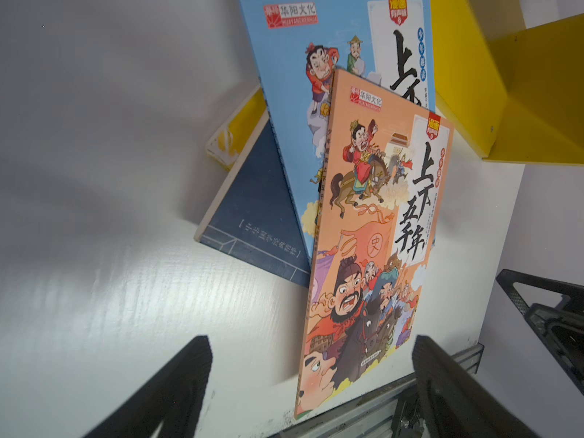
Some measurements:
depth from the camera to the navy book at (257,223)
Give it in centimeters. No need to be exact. around 15 cm
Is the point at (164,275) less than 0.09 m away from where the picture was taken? no
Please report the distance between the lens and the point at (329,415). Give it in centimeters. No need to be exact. around 27 cm
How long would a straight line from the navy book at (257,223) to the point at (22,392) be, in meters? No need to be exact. around 0.13 m
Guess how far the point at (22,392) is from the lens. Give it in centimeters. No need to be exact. around 12 cm
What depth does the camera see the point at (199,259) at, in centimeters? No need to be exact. around 15 cm
